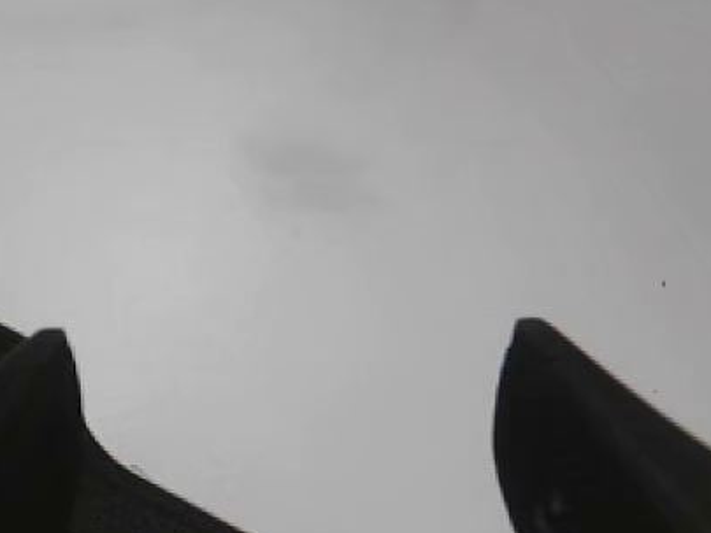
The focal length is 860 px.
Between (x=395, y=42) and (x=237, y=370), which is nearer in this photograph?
(x=237, y=370)

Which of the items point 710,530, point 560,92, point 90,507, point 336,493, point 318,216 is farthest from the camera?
point 90,507

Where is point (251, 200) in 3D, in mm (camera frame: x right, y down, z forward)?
(-41, -26, 341)

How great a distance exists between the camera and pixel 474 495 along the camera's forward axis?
0.311m

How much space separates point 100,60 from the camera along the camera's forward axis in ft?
1.170

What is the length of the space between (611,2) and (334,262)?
0.598 feet

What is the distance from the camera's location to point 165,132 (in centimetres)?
34.8

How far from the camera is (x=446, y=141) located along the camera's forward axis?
36.0 centimetres

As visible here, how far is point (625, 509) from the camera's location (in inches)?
3.38

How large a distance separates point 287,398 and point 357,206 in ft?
0.271

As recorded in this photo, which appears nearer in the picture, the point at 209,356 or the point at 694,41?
the point at 209,356

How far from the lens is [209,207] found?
33.8 cm

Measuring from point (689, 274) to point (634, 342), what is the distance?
0.126ft

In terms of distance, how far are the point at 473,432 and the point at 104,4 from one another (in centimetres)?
23.6

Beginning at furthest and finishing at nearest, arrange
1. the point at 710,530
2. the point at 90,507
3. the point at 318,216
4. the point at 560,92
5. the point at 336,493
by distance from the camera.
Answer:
the point at 90,507
the point at 560,92
the point at 318,216
the point at 336,493
the point at 710,530

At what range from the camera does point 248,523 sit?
299 mm

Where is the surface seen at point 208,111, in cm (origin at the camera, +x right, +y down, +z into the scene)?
(-6.1, -6.5, 35.3)

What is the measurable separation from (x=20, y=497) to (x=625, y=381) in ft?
0.900

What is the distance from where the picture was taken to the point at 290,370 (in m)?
0.318

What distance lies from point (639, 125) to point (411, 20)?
10.8 cm

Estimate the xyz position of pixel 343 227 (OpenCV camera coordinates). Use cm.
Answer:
(-0.5, -1.6, 34.1)

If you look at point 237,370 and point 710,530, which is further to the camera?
point 237,370

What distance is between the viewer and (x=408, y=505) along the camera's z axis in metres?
0.307
